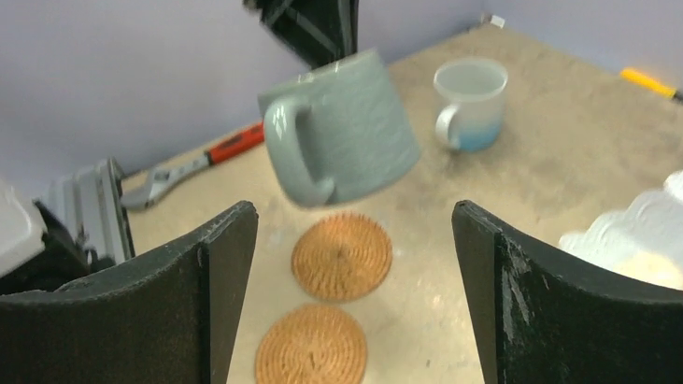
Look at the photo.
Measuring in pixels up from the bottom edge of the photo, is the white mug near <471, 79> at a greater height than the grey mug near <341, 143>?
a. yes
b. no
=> a. yes
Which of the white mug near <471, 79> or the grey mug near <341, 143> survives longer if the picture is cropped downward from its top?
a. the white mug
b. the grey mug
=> b. the grey mug
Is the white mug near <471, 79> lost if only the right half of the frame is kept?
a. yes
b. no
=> b. no
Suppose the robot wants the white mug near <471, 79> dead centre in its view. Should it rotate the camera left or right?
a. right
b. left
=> a. right
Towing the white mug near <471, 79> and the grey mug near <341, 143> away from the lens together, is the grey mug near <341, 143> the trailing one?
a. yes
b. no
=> a. yes
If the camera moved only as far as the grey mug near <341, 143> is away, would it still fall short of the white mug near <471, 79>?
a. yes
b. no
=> a. yes
